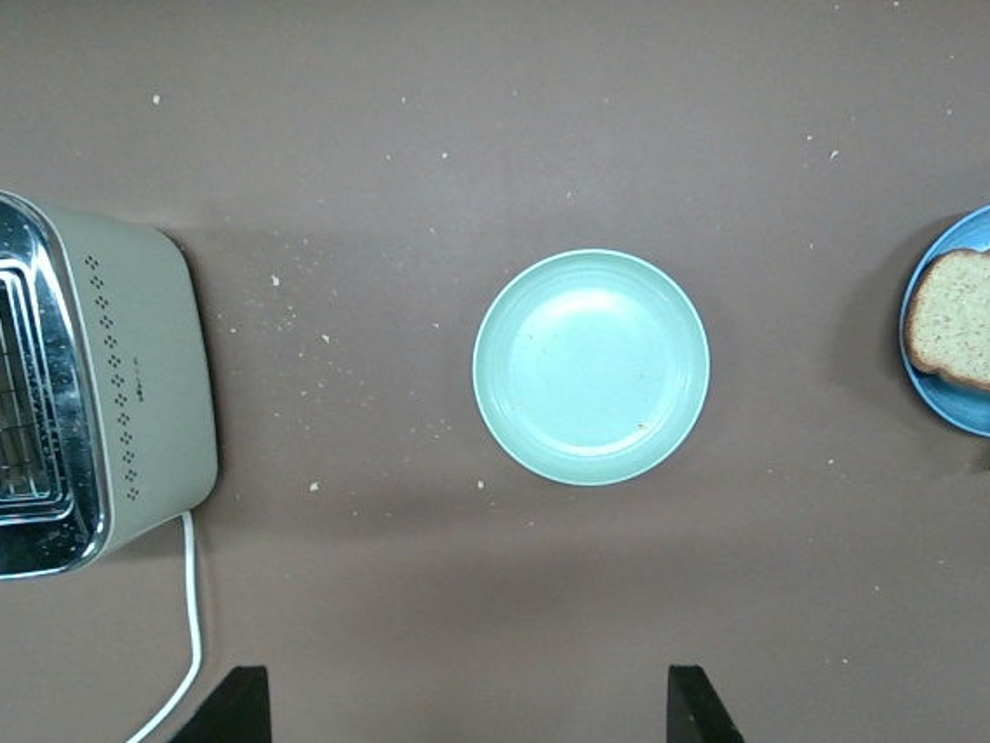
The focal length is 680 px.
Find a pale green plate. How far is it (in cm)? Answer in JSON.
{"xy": [590, 366], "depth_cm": 58.2}
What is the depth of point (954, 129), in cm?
54.9
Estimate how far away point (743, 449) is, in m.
0.596
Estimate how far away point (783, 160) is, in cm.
55.7
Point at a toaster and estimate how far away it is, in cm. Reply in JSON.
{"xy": [73, 409], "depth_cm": 42.2}
